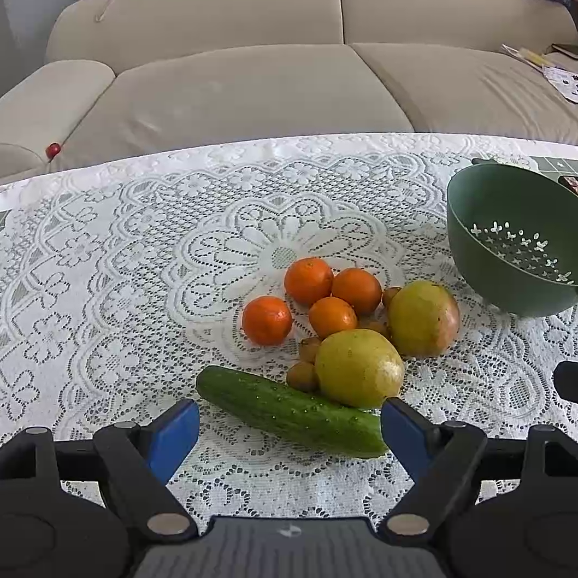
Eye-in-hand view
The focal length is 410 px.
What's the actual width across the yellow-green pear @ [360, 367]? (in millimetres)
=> 71 mm
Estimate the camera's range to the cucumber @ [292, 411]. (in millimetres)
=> 293 mm
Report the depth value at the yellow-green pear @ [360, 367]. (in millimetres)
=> 297 mm
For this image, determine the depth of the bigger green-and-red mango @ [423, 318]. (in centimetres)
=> 32.4 cm
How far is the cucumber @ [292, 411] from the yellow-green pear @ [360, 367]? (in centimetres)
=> 6.0 cm
